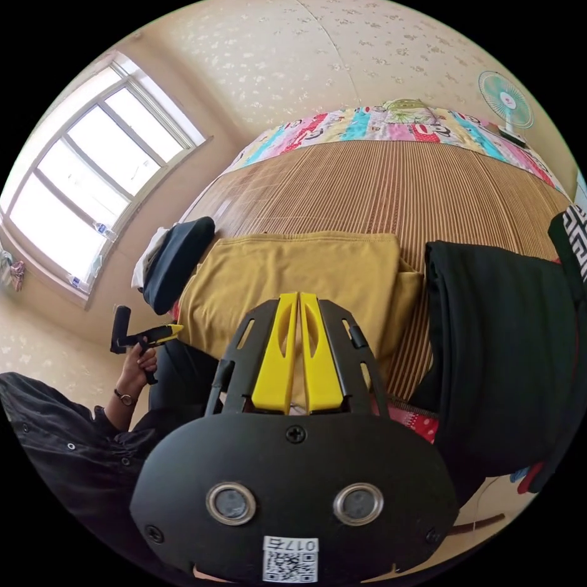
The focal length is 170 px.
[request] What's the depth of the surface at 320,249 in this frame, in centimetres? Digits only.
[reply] 38.6
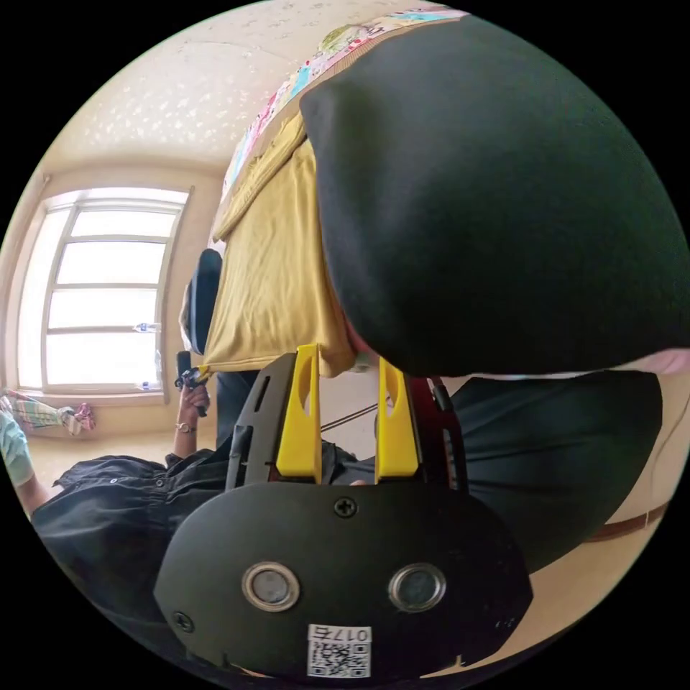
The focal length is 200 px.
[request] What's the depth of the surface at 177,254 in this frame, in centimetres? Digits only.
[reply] 136.1
